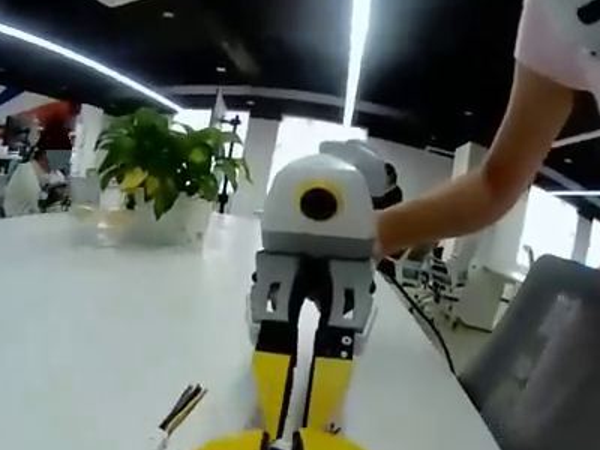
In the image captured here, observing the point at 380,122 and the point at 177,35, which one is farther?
the point at 380,122

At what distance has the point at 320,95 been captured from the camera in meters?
4.706

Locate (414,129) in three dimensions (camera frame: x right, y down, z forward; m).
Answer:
(1.908, -1.659, 4.930)

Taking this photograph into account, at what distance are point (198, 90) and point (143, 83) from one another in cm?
97.1

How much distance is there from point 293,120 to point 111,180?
5001 mm

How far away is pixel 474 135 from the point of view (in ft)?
14.145

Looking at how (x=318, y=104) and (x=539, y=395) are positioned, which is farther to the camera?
(x=318, y=104)

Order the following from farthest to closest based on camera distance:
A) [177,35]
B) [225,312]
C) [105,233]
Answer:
[177,35]
[105,233]
[225,312]

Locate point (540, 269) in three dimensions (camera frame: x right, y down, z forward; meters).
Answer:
(0.258, 0.032, 0.264)

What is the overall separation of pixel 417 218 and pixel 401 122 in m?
5.077

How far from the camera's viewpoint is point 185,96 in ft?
16.917

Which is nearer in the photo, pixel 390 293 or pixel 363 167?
pixel 363 167

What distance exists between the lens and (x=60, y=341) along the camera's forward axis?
202 millimetres

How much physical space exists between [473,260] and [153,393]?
4119 millimetres

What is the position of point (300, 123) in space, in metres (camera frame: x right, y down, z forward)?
(0.025, -1.786, 5.366)

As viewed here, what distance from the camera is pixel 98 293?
32.8cm

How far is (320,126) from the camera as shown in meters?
5.354

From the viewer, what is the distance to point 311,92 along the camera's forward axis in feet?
15.359

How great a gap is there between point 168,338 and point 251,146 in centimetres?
537.0

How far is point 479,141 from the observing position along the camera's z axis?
4.387 meters

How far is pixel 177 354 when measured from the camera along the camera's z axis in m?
0.238

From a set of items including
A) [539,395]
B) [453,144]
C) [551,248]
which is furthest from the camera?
[453,144]

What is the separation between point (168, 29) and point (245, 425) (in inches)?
159.79
